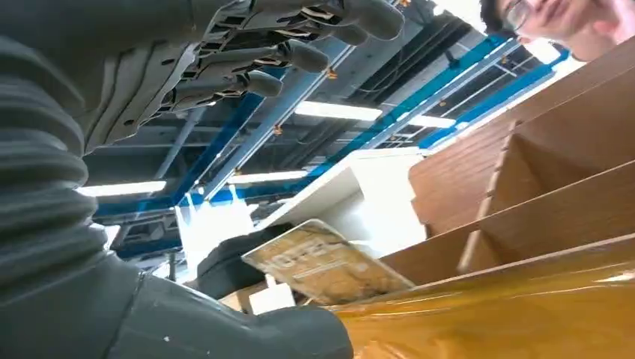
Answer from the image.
Which of the point at (487, 130) and the point at (353, 308) is at the front, depth-wise? Reply in plain English. Answer: the point at (353, 308)
Which of the point at (578, 341) and the point at (351, 307) is at the front, depth-wise? Reply in plain English. Answer: the point at (578, 341)
Tell me the distance between the camera and the point at (409, 341). Roughly is fine. Reply in plain English. Answer: Roughly 112 mm.
how far apart the point at (409, 341) and the point at (578, 341)
Roughly is fine. Reply in plain English. Answer: Straight line: 50 mm.
